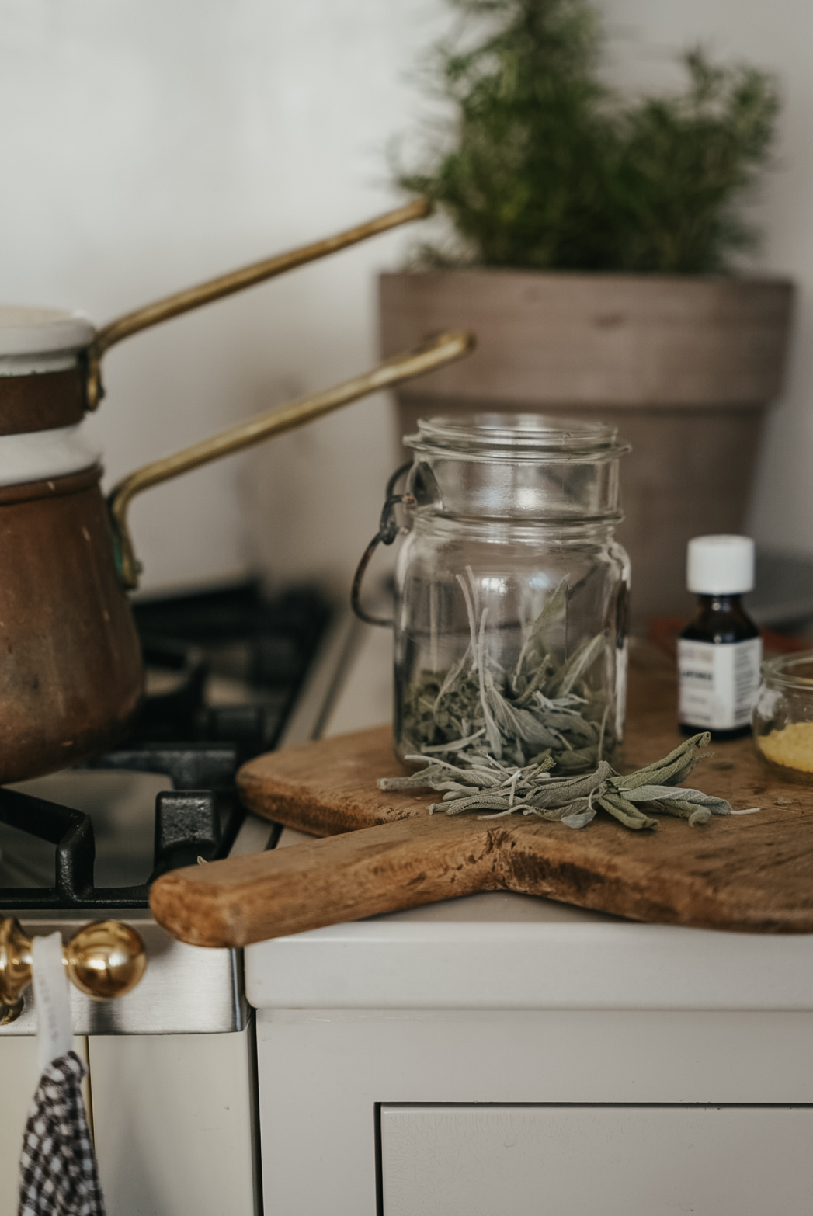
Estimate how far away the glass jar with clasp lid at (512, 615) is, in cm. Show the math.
Opposite edges: (523, 414), (512, 765)
Real span ~ 16.3 cm
Apparent span = sqrt((523 - 512)**2 + (765 - 414)**2) = 351 px
Focal length ~ 1150 px
Depth = focal length * real span / apparent span = 1150 * 16.3 / 351 = 53.4 cm
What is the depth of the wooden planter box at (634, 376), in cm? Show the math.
Opposite edges: (379, 353), (787, 353)
Real span ~ 28.7 cm
Apparent span = 787 - 379 = 408 px
Depth = focal length * real span / apparent span = 1150 * 28.7 / 408 = 80.9 cm
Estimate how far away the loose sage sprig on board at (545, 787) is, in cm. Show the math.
Opposite edges: (378, 780), (757, 811)
Real span ~ 16.0 cm
Apparent span = sqrt((757 - 378)**2 + (811 - 780)**2) = 380 px
Depth = focal length * real span / apparent span = 1150 * 16.0 / 380 = 48.4 cm
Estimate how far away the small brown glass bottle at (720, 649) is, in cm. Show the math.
Opposite edges: (718, 535), (718, 740)
Real span ~ 10.7 cm
Apparent span = 740 - 535 = 205 px
Depth = focal length * real span / apparent span = 1150 * 10.7 / 205 = 60.0 cm
